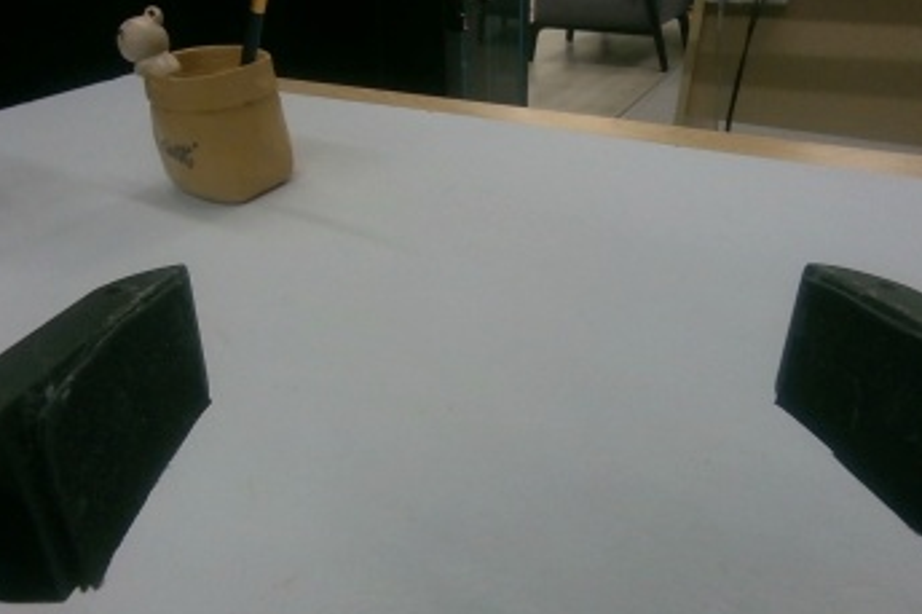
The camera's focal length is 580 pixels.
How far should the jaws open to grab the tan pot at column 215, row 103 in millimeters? 74
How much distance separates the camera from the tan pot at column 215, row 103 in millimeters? 322
